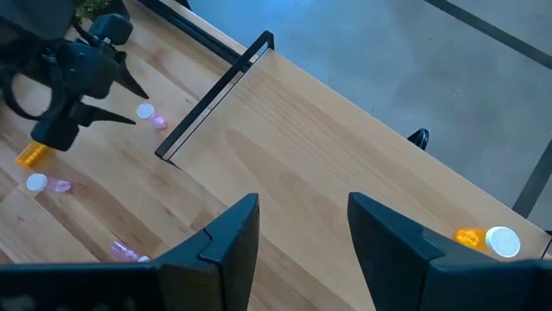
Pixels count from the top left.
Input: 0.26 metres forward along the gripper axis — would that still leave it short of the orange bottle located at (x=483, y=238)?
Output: No.
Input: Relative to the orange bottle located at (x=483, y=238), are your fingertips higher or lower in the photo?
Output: Higher.
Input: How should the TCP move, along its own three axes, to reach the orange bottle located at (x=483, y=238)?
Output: Right: 0.185 metres, then down: 0.113 metres, then forward: 0.129 metres.
